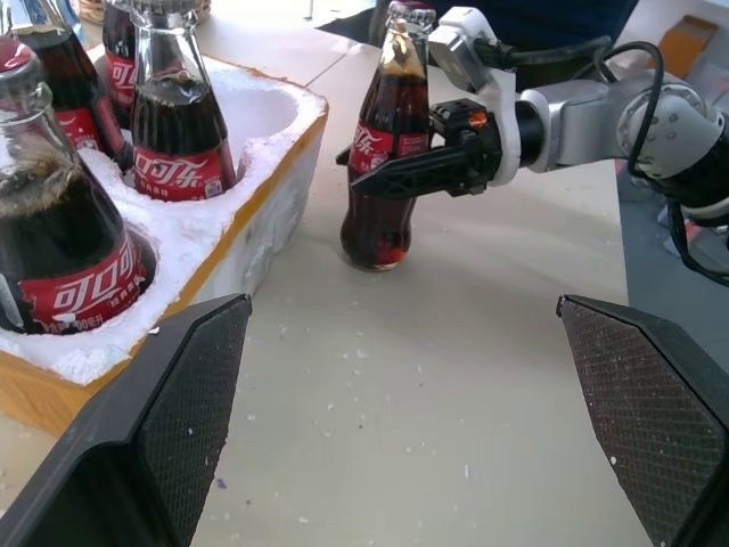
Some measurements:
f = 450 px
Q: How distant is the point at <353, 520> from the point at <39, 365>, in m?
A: 0.164
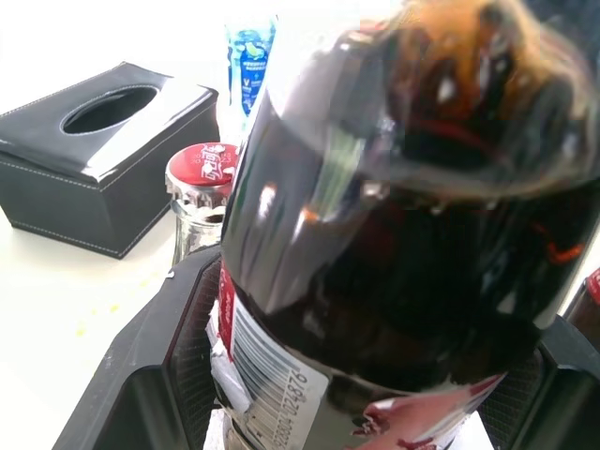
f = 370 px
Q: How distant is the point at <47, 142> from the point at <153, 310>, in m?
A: 0.315
